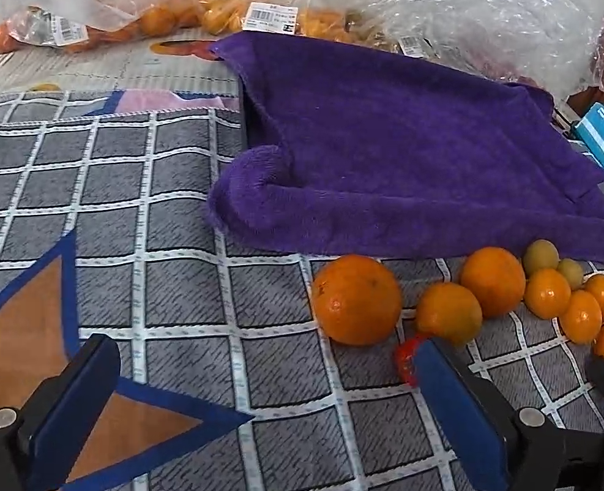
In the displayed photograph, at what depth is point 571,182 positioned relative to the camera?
11.58 inches

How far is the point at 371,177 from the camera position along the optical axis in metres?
0.244

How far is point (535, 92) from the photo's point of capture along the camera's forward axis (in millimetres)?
367

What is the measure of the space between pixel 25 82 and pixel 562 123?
639mm

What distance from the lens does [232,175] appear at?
17.5 centimetres

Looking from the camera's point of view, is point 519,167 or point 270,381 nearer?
point 270,381

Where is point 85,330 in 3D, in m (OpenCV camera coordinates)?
(-0.093, 0.038, 0.141)

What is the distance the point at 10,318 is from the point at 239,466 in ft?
0.398

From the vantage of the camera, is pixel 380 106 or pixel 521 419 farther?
pixel 380 106

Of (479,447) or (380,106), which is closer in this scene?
(479,447)

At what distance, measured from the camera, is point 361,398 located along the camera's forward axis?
6.01 inches

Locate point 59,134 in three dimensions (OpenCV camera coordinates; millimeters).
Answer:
(-167, -76, 213)

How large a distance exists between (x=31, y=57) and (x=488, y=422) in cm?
43.8

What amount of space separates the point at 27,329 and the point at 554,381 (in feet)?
0.924

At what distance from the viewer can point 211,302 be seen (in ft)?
0.540

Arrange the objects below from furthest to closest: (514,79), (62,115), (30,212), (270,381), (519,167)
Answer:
(514,79) → (519,167) → (62,115) → (30,212) → (270,381)

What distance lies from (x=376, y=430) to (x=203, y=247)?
0.117 metres

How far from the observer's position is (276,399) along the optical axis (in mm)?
146

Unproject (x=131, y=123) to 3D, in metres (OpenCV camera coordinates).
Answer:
(-0.118, -0.084, 0.233)

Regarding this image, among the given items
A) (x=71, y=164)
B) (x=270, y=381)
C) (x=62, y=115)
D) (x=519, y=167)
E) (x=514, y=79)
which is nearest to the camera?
(x=270, y=381)

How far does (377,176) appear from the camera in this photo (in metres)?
0.247

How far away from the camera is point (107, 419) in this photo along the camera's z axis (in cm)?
12.3

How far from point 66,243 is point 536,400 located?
26.7 centimetres
